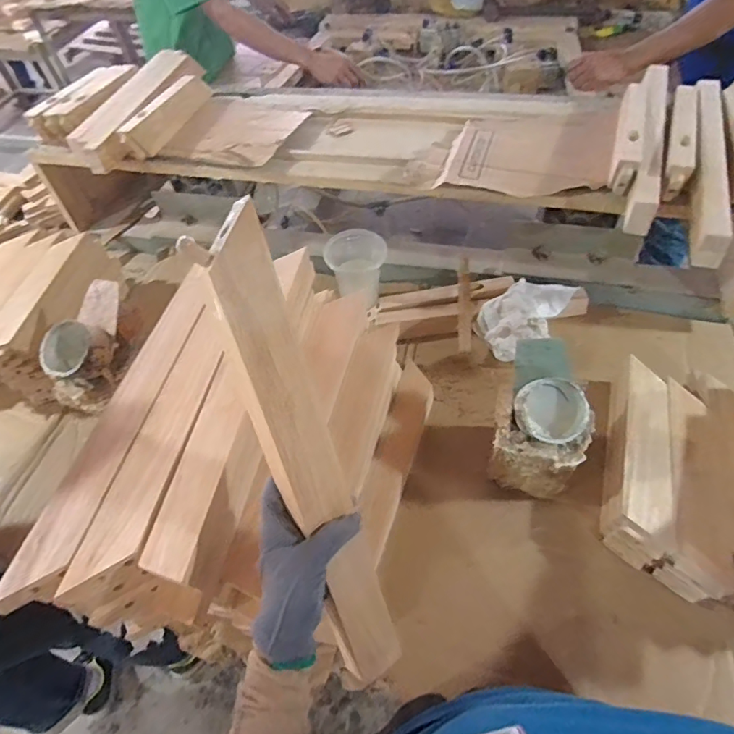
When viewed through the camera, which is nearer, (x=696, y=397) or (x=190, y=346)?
(x=190, y=346)

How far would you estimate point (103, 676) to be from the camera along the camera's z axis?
4.033 feet

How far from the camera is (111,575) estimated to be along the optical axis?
18.21 inches

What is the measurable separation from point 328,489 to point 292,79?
4.592ft

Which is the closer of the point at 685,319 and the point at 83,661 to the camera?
the point at 685,319

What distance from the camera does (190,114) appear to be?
1032 mm

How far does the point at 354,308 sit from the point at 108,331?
38.8 centimetres

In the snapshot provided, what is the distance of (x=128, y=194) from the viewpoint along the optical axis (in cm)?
131.2

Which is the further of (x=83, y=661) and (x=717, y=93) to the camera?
(x=83, y=661)

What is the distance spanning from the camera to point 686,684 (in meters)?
0.604

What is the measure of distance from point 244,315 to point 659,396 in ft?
2.148

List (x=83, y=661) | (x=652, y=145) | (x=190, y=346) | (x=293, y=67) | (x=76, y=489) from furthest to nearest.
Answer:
1. (x=293, y=67)
2. (x=83, y=661)
3. (x=652, y=145)
4. (x=190, y=346)
5. (x=76, y=489)

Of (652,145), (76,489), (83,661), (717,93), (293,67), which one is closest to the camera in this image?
(76,489)

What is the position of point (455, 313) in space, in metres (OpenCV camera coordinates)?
(0.166, -0.101, 0.903)

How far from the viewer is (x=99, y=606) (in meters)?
0.471

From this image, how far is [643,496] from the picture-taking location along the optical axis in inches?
25.54

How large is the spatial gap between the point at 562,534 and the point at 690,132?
62.1 centimetres

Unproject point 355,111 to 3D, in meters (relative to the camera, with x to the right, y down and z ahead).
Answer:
(-0.023, -0.525, 0.992)

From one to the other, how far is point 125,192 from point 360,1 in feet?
4.180

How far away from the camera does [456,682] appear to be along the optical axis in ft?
2.088

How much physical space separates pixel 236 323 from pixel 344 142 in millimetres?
697

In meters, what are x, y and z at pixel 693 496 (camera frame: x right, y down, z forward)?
(0.441, 0.175, 0.653)

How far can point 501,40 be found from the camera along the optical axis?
143.9 cm
